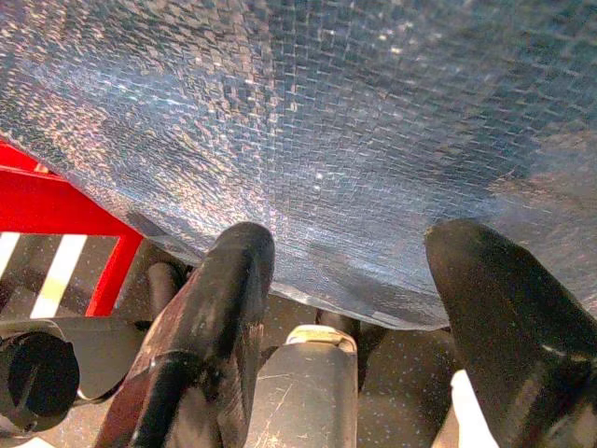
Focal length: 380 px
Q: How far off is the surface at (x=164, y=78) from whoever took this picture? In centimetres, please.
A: 9.5 centimetres
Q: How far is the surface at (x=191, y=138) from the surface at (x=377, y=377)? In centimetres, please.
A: 57.8 centimetres
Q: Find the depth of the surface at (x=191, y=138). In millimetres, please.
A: 120 millimetres
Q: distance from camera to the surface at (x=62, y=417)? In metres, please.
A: 0.342 metres
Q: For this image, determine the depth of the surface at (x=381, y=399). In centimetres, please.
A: 59.8 centimetres
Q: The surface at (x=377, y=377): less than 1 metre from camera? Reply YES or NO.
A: YES
